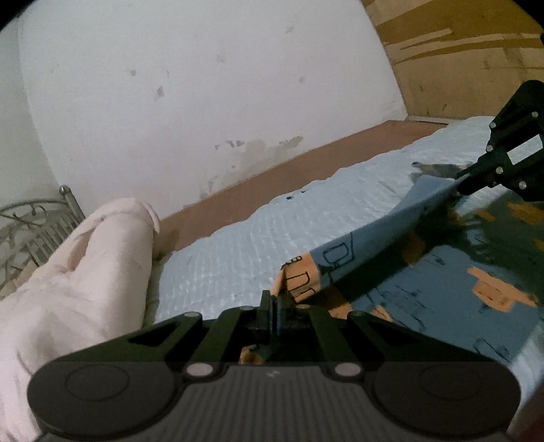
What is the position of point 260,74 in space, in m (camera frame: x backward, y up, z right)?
(-1.179, 0.883, -0.074)

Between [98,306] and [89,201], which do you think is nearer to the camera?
[98,306]

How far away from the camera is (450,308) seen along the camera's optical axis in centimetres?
19.3

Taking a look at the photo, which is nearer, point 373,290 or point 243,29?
point 373,290

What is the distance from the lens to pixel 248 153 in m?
1.366

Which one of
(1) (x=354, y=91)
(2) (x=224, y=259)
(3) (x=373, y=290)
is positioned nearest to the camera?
(3) (x=373, y=290)

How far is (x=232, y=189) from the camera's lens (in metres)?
1.261

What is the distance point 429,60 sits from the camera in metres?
0.837

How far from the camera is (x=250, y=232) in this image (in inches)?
22.73

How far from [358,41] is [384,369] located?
1660 millimetres

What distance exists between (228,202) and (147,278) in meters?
0.641

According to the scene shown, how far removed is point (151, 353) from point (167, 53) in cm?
155.8

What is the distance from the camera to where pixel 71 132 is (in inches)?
44.78

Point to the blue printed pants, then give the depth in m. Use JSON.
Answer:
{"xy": [441, 288], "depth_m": 0.219}

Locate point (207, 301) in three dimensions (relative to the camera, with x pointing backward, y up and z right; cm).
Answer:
(-41.5, -11.5, -11.5)

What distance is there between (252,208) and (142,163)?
0.883 metres

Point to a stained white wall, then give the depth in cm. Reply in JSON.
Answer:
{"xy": [203, 101], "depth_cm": 121.1}

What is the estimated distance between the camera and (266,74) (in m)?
1.181

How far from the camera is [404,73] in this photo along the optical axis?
109.8cm
